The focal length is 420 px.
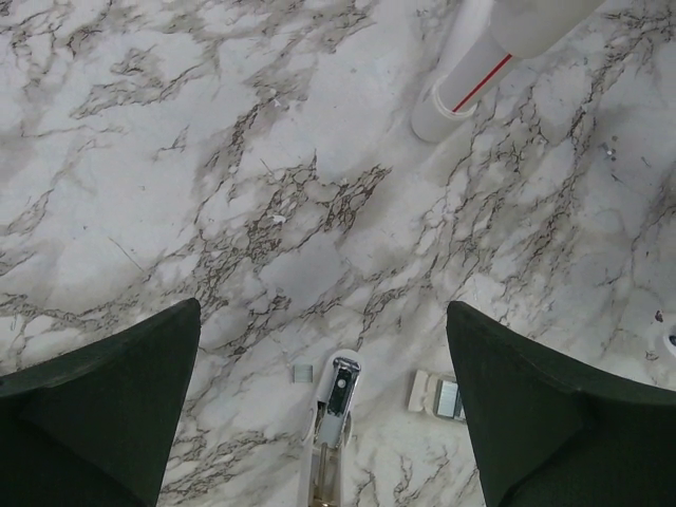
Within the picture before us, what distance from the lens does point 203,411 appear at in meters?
0.27

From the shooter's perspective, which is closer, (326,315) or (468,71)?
(468,71)

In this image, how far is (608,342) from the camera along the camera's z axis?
1.079 ft

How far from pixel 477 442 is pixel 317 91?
10.56 inches

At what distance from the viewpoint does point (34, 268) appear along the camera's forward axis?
0.26 metres

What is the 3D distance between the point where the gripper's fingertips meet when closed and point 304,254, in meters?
0.15

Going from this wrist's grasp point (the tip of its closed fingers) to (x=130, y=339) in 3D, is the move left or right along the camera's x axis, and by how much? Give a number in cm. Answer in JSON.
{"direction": "left", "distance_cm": 4.7}

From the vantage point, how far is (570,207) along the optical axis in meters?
0.34

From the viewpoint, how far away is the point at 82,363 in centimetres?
8.9

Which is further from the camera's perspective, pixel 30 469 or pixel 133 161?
pixel 133 161

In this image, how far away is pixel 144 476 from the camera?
10.7cm

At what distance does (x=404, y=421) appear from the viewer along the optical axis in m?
0.29

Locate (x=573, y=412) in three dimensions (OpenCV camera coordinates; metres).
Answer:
(0.039, 0.026, 0.068)

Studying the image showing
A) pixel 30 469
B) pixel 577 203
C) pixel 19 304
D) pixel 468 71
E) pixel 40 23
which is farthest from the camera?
pixel 577 203

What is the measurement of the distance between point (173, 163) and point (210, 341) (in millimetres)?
124

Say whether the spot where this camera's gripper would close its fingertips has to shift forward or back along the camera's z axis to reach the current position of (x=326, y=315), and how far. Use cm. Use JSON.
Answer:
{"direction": "forward", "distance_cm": 14.0}

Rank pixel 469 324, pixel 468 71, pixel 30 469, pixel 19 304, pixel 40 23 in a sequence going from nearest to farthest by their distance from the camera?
pixel 30 469
pixel 469 324
pixel 468 71
pixel 19 304
pixel 40 23

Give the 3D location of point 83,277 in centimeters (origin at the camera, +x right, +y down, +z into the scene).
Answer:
(-16.5, 1.2, 26.3)

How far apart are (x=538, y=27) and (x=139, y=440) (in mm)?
212

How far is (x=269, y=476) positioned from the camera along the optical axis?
26.9cm

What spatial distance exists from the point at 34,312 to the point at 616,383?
30.2 cm

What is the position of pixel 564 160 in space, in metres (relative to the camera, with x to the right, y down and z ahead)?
(0.186, -0.082, 0.343)

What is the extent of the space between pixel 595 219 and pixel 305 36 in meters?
0.28

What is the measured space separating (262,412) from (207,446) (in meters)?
0.04

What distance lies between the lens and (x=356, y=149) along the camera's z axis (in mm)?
310

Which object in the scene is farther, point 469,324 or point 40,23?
point 40,23

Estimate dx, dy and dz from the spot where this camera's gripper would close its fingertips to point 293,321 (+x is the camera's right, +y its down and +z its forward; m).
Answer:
(-0.026, 0.024, 0.135)
